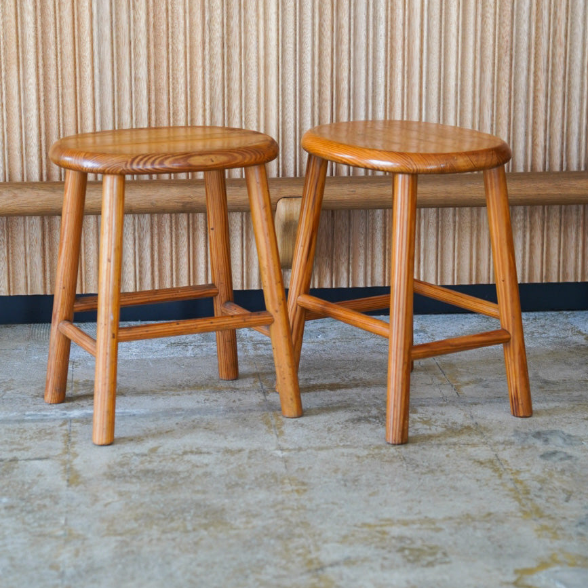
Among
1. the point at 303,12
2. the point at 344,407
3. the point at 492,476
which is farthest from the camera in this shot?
the point at 303,12

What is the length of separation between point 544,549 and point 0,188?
1.78 meters

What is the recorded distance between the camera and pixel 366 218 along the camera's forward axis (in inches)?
115

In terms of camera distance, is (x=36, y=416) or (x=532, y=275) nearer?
(x=36, y=416)

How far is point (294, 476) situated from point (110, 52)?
1.44 m

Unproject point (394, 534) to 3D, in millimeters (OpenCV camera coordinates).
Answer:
(179, 429, 1701)

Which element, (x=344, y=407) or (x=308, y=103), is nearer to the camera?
(x=344, y=407)

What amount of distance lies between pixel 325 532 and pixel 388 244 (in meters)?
1.42

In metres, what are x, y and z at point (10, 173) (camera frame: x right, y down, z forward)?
(-0.84, -0.36, 2.77)

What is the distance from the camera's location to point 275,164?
2.85 metres

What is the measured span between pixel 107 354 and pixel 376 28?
53.6 inches

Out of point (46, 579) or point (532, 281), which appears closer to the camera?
point (46, 579)

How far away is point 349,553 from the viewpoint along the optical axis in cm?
164

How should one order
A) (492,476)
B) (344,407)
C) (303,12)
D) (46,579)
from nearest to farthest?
(46,579) → (492,476) → (344,407) → (303,12)

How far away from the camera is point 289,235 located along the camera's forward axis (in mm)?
2785

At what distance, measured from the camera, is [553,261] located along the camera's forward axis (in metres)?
3.02

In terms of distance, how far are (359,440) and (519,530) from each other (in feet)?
1.55

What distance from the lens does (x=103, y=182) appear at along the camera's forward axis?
1.94 metres

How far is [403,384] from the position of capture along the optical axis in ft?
6.73

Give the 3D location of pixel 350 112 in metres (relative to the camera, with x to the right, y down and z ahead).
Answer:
(0.17, -0.55, 2.83)

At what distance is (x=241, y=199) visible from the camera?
2.70 m

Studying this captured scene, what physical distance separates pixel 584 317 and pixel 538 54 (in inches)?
33.2

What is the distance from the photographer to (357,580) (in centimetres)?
156
